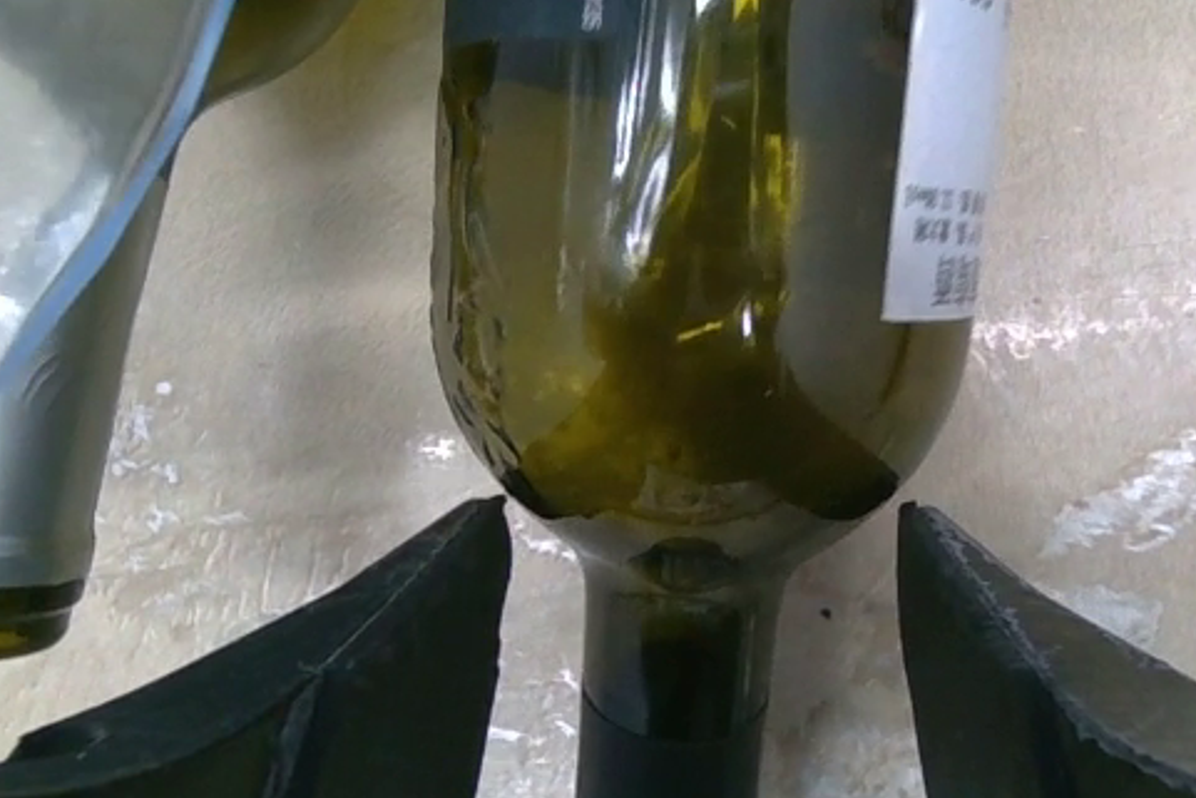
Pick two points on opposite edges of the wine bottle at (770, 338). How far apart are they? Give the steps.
Real span: about 6.0 cm
Edge pixels: (435, 320), (967, 349)
Span in pixels = sqrt((967 - 435)^2 + (349 - 320)^2) = 533 px
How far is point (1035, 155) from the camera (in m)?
0.185
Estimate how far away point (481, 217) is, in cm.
11.1
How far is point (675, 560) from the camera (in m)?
0.117
